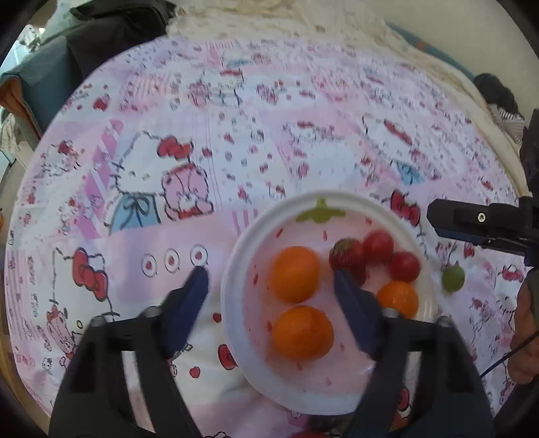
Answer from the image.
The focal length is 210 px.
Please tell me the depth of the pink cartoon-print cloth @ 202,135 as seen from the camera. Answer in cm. Approx. 21.6 cm.
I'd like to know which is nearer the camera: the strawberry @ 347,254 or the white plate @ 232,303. The white plate.
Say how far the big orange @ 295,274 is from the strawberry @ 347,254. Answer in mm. Approx. 48 mm.
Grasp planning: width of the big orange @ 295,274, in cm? Approx. 3.9 cm.
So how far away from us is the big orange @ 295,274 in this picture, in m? Approx. 0.146 m.
